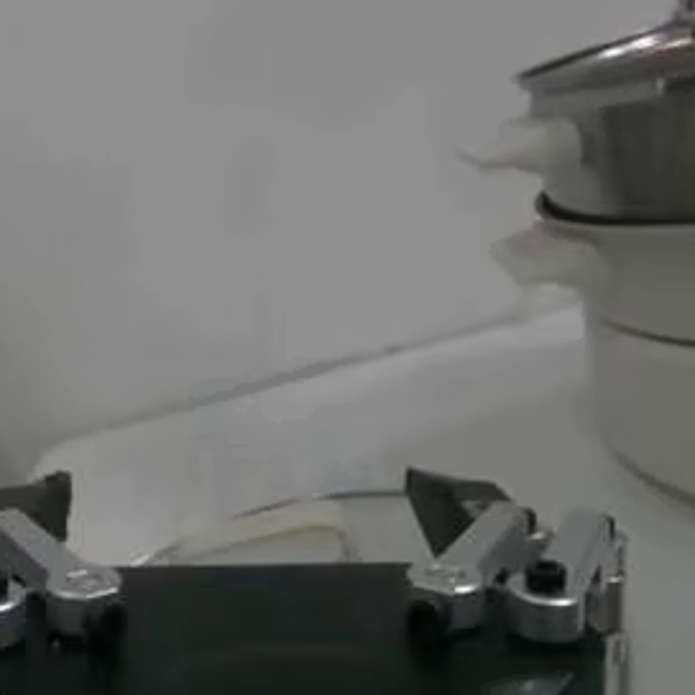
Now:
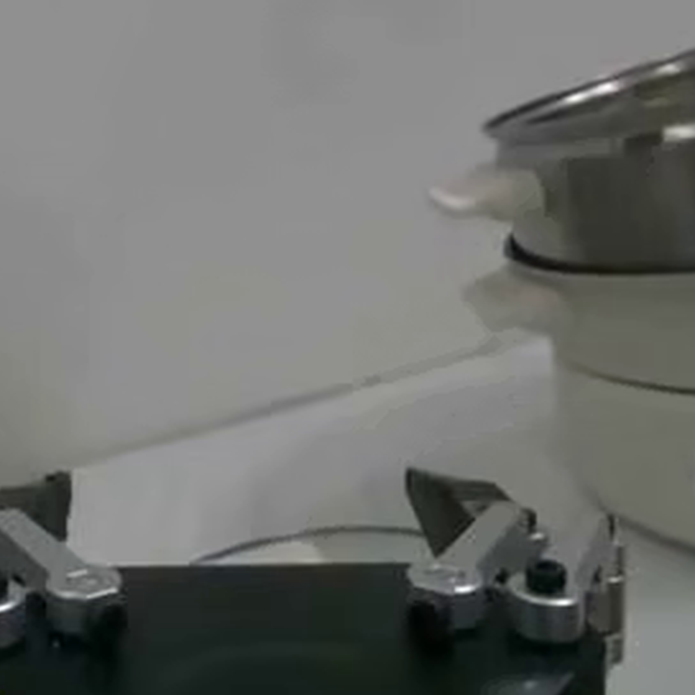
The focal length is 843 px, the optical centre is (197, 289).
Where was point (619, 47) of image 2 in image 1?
[652, 6]
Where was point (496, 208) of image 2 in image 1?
[529, 159]
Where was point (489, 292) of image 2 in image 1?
[520, 249]
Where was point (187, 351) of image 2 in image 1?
[204, 317]
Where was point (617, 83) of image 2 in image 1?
[656, 36]
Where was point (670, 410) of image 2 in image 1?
out of view
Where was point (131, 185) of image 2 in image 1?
[148, 147]
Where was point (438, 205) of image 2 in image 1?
[468, 157]
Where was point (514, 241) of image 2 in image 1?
[547, 198]
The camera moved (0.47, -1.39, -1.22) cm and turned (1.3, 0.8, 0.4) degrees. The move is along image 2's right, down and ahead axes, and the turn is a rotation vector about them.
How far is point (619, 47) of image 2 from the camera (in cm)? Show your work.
Match in image 1: (652, 6)
Lens distortion: small
With the camera's turn undone = (652, 6) rotated by (-1.3, -0.8, -0.4) degrees = (632, 26)
Disparity in y = 26 − 47 = -21 px
Pixels from centre = 26 − 289 = -263 px
Depth = (focal length × move down − pixels from centre × move ahead) ÷ disparity = (843 × (-1.39) − (-263) × (-1.22)) ÷ (-21) = (-1171.77 − 320.86) ÷ (-21) = -1492.63 ÷ (-21) = 71.1 cm
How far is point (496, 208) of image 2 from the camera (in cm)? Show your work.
Match in image 1: (529, 159)
Lens distortion: small
With the camera's turn undone = (529, 159) rotated by (-1.3, -0.8, -0.4) degrees = (514, 177)
Disparity in y = 177 − 208 = -31 px
Pixels from centre = 177 − 289 = -112 px
Depth = (focal length × move down − pixels from centre × move ahead) ÷ disparity = (843 × (-1.39) − (-112) × (-1.22)) ÷ (-31) = (-1171.77 − 136.64) ÷ (-31) = -1308.41 ÷ (-31) = 42.2 cm
